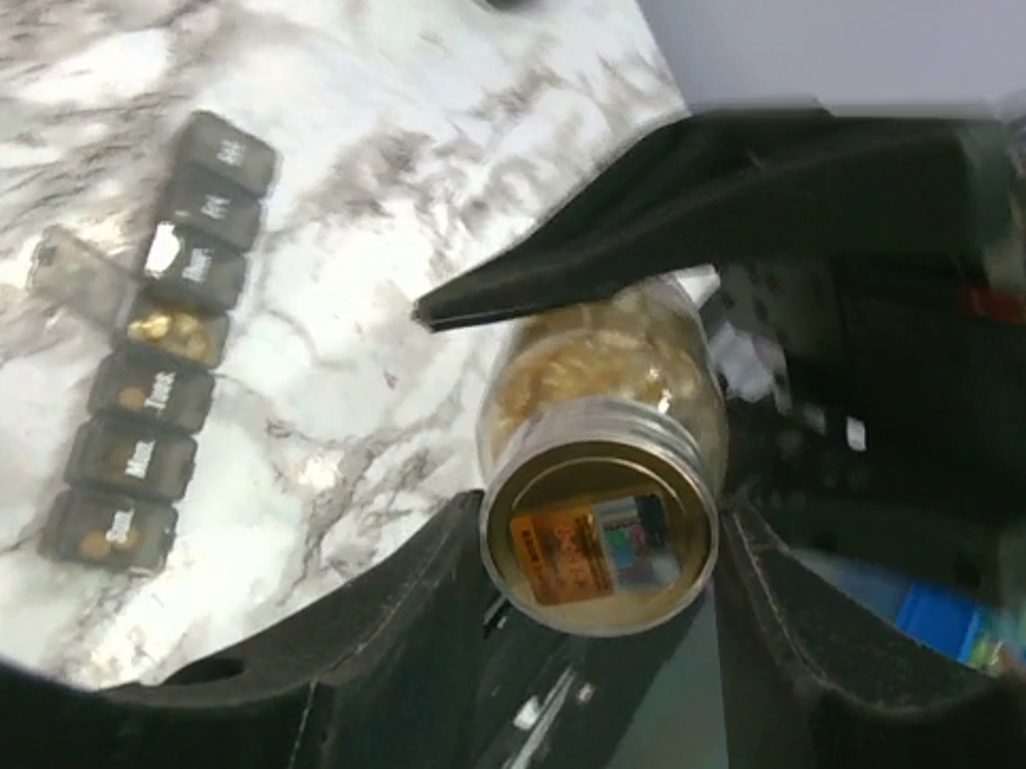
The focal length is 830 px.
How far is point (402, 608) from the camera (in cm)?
9.9
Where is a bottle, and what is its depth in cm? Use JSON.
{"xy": [602, 425], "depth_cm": 14.0}
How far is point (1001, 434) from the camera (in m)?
0.162
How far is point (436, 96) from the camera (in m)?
0.501
